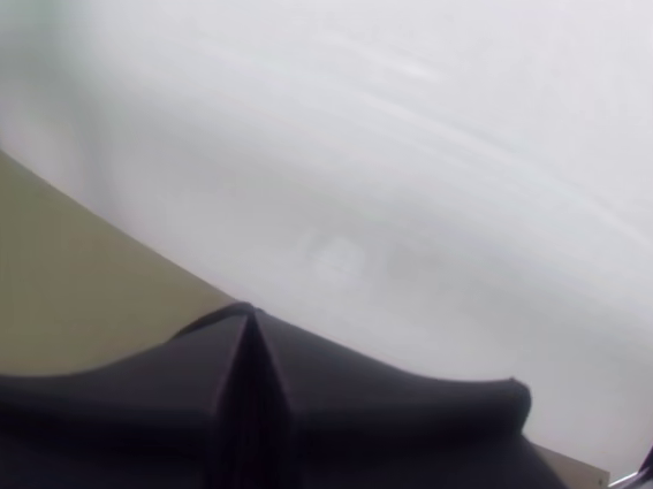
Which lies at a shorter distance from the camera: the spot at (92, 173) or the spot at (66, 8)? the spot at (66, 8)
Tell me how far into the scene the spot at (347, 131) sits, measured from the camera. approximately 40.0 cm
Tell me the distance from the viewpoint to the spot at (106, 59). approximately 46.3 cm
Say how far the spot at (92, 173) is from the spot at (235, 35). approximately 46.3 cm
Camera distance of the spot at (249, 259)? approximately 59.7 cm
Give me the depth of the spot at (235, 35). approximately 37.2 cm
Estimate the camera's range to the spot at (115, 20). approximately 41.1 cm
